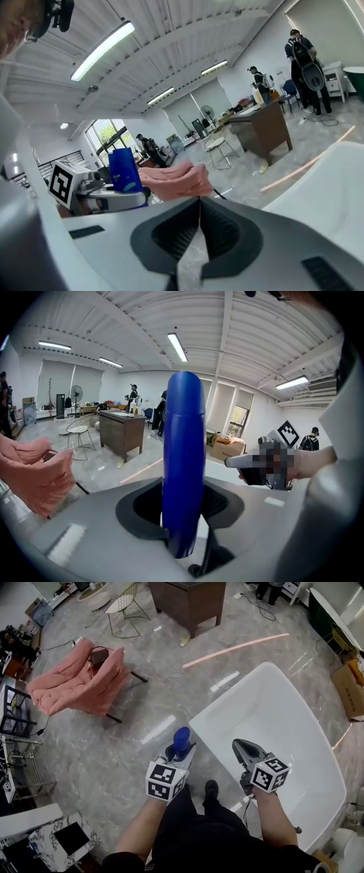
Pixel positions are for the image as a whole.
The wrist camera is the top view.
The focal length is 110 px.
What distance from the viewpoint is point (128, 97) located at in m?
3.494

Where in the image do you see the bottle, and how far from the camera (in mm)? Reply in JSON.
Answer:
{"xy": [123, 169], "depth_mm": 204}

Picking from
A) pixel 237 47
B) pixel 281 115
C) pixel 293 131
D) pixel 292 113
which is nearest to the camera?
pixel 281 115

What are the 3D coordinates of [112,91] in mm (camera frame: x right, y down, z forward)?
(-1975, -1456, 2685)

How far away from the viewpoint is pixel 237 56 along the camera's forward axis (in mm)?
3787

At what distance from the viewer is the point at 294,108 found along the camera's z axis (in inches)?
77.75

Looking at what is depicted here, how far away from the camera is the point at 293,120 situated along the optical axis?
1604 millimetres

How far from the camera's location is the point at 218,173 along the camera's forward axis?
1845 millimetres

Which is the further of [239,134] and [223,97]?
[223,97]

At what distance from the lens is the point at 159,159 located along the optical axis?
3974 mm

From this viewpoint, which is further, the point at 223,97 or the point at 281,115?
the point at 223,97

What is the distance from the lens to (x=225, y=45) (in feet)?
9.624

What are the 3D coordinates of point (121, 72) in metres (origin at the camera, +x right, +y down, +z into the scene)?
(-1.351, -1.523, 1.975)

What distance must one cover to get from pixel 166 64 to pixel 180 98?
6.179 feet

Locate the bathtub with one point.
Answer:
(358, 181)

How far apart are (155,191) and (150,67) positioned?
10.210 feet

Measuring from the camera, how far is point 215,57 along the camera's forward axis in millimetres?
3489

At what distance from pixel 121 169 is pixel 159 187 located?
88.5cm

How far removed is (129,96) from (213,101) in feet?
11.513
